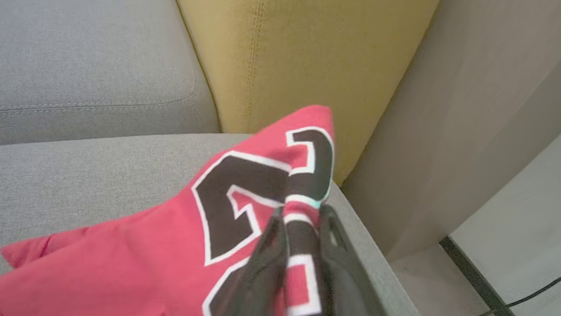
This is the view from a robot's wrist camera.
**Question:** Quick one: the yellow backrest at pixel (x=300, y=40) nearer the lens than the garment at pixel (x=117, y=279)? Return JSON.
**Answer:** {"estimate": false}

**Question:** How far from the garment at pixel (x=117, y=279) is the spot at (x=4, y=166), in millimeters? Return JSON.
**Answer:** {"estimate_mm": 201}

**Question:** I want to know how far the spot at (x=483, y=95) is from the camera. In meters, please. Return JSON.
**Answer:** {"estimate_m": 0.40}

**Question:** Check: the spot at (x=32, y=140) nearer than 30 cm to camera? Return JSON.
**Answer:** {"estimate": false}

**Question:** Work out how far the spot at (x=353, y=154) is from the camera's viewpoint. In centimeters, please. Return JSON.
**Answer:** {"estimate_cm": 59}

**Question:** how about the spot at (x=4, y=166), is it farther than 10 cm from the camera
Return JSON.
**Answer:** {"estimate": true}

